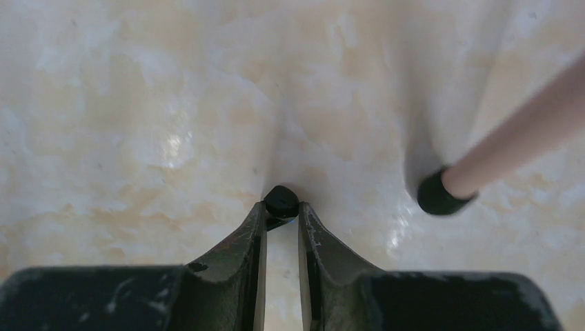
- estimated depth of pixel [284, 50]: 0.139 meters.
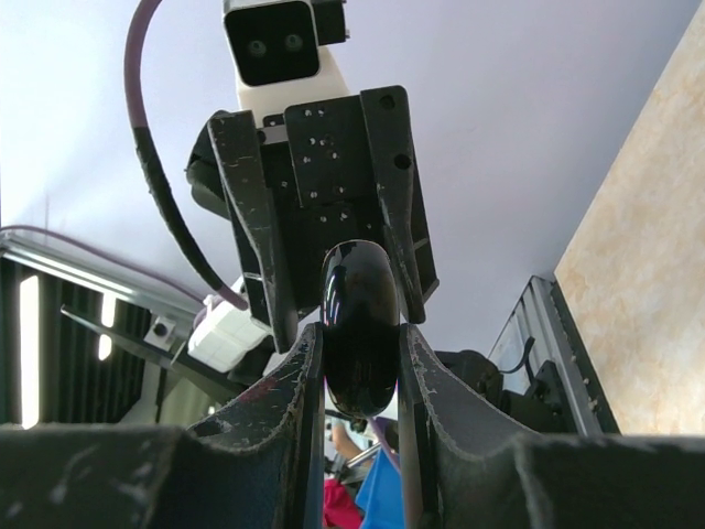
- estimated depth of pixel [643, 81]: 0.601 meters.
